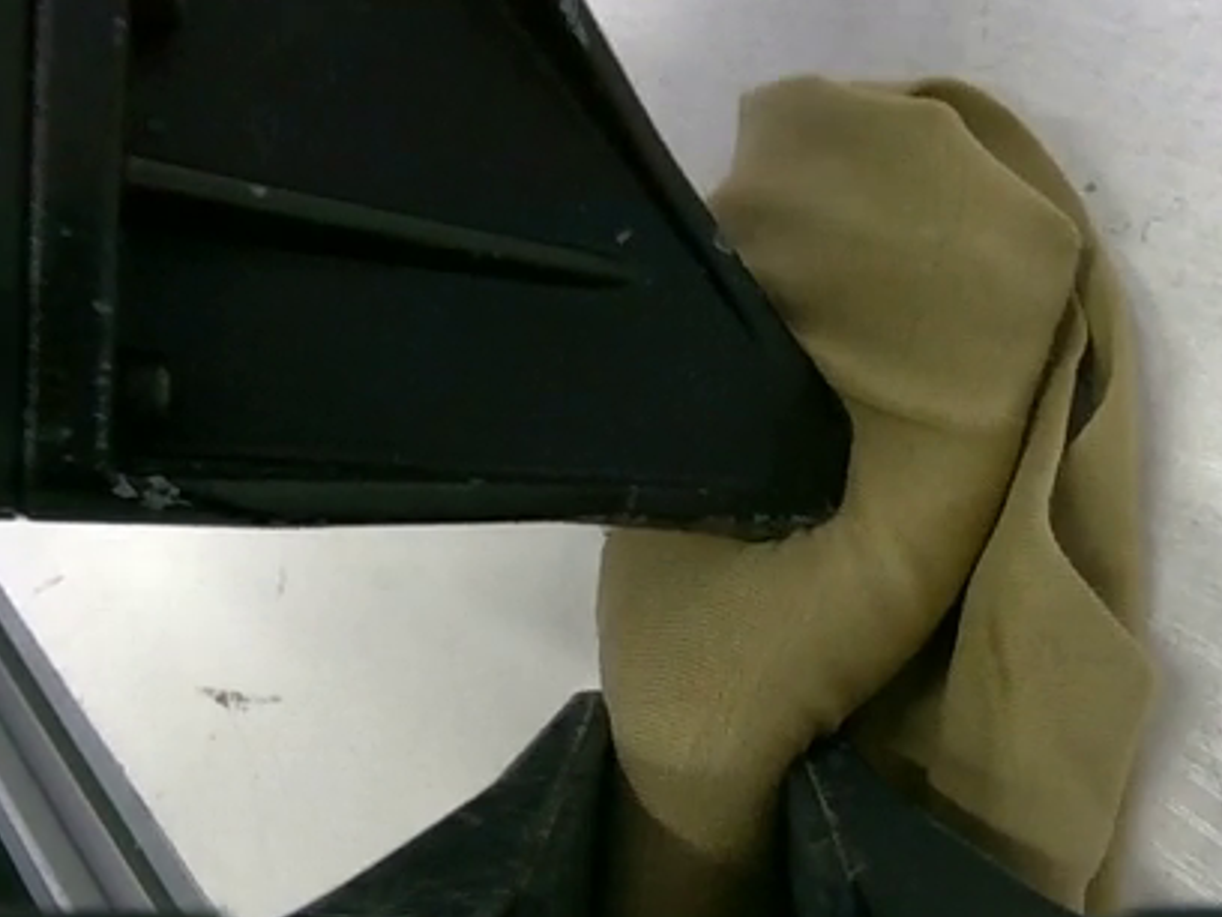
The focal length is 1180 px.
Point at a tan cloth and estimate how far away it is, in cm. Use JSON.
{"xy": [956, 612], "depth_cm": 13.3}
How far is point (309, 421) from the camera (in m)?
0.10
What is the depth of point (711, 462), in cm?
12.2
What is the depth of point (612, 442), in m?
0.12
